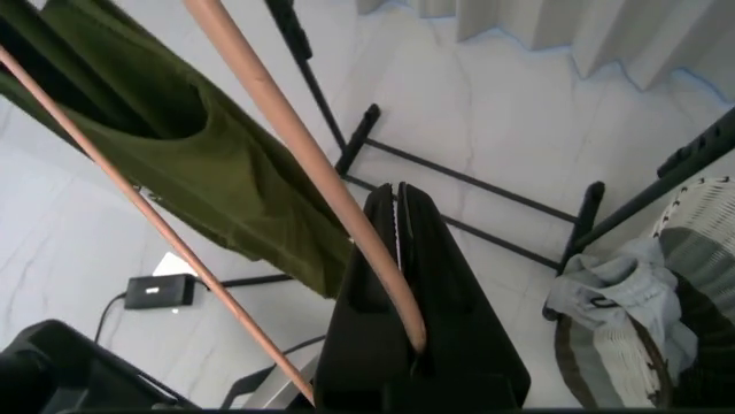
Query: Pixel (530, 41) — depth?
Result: Depth: 120.0 centimetres.
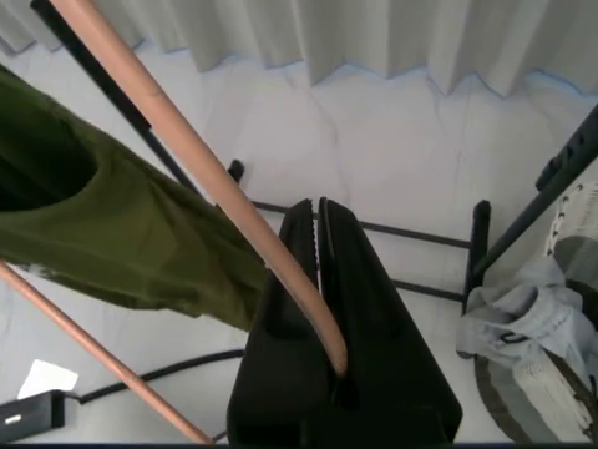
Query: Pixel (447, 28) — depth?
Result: Depth: 107.0 centimetres.
